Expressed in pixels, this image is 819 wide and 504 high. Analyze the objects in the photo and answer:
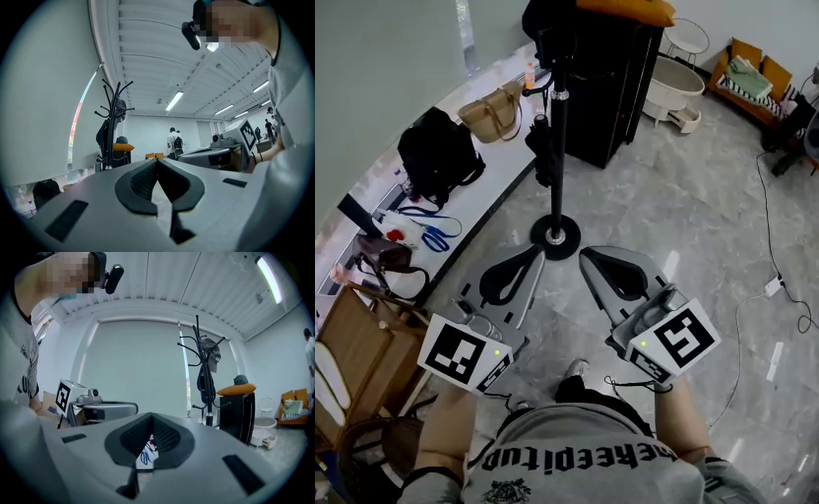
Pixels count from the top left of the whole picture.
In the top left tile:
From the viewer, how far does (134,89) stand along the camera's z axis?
7.451 feet

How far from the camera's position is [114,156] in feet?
3.179

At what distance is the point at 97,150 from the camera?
3.709 ft

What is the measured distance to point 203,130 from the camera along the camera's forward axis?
4.307 m

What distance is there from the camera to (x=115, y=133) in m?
2.252

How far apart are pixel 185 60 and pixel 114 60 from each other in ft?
5.185

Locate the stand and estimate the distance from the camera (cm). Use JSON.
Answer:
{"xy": [112, 128], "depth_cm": 52.0}

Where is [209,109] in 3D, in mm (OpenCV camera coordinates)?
(2976, -820, 3618)

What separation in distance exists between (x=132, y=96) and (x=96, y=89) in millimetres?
1608

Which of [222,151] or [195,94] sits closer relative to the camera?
[222,151]

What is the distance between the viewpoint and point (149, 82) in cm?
204.8

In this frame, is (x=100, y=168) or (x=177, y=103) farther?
(x=177, y=103)

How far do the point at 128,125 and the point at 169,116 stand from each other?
2.175m

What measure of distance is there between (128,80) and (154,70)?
798 millimetres

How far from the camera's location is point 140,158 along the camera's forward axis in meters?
3.055

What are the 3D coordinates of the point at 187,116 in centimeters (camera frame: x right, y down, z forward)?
(179.5, -44.8, 412.3)

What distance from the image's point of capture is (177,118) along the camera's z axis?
163.94 inches

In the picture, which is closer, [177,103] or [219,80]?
[219,80]
